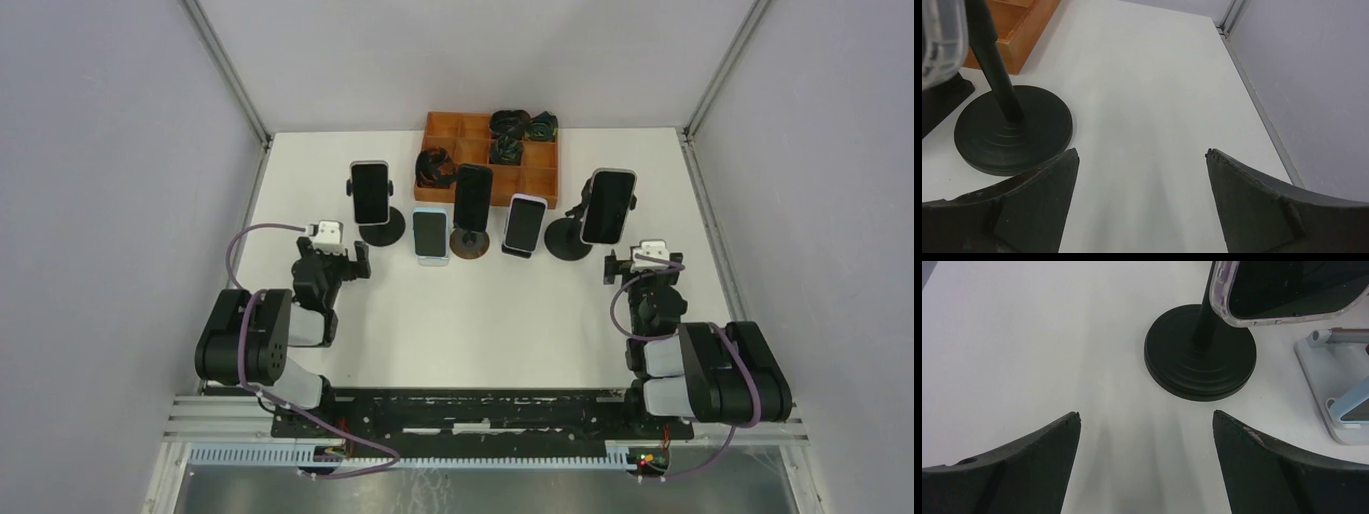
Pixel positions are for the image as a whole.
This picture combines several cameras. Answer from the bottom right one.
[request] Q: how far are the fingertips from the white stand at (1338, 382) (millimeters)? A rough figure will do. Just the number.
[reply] 197
